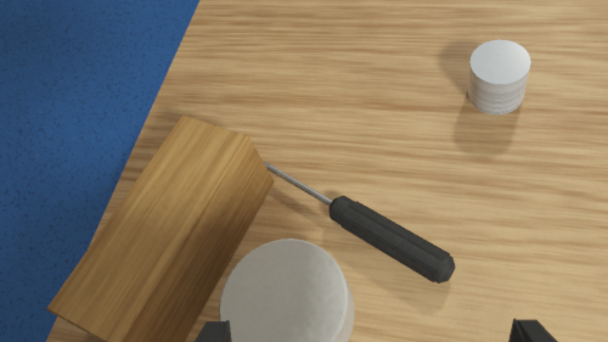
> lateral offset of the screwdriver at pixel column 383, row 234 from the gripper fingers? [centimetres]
Best guess: 1.7 centimetres right.
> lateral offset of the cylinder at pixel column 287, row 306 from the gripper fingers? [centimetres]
Best guess: 2.7 centimetres left.
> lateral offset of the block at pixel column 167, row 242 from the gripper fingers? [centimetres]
Best guess: 7.8 centimetres left.
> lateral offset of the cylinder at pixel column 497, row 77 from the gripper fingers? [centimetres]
Best guess: 7.7 centimetres right.
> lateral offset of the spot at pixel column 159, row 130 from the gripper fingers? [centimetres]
Best guess: 11.2 centimetres left.
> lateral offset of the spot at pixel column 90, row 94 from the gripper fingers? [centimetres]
Best guess: 16.7 centimetres left.
